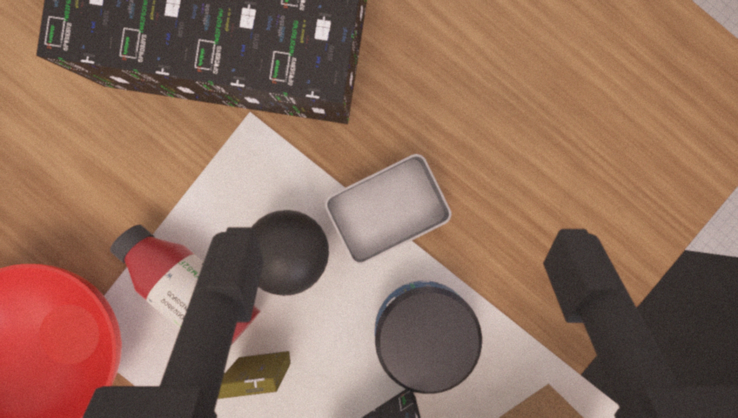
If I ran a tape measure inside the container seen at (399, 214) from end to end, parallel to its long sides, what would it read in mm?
86
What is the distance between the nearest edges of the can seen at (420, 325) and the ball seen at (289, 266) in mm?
56
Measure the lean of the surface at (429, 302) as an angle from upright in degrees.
90
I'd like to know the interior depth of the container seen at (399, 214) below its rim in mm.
22
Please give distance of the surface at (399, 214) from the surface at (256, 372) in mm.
169
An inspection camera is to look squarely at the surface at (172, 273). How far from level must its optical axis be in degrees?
60
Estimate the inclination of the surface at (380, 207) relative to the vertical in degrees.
90
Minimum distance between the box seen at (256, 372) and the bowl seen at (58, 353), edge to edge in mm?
80
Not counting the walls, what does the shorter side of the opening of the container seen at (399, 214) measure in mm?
58
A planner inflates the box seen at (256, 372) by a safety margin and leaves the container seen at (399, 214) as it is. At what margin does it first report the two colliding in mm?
97
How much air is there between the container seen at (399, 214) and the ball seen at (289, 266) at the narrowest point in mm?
10
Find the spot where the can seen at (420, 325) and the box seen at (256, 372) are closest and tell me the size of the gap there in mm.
75
